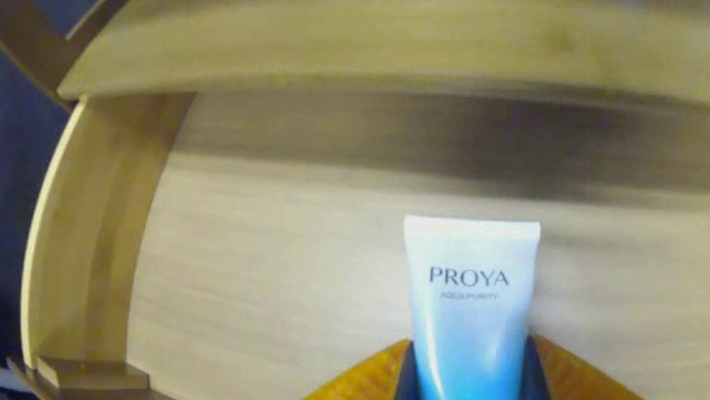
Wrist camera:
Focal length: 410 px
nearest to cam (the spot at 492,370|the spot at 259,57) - the spot at 492,370
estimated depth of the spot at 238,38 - 17 cm
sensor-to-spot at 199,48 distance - 17 cm
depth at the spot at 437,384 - 12 cm
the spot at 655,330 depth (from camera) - 16 cm
